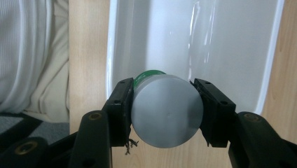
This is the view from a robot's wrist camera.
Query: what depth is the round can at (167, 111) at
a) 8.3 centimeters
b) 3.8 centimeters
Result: a
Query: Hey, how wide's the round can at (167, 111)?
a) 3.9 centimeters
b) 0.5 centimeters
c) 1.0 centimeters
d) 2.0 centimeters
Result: a
